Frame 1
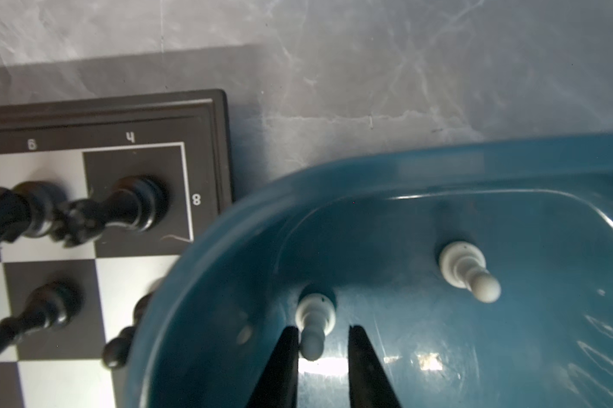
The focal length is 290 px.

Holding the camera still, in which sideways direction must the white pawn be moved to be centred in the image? left
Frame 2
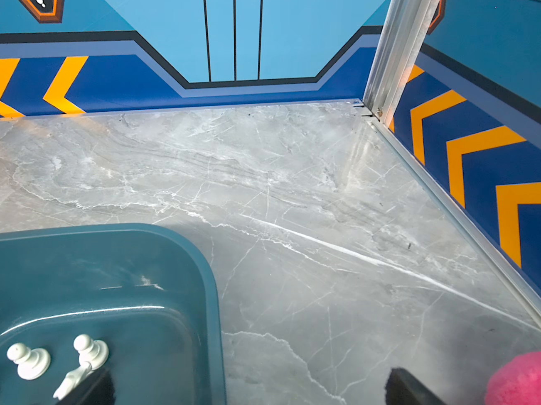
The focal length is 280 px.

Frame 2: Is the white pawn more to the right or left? left
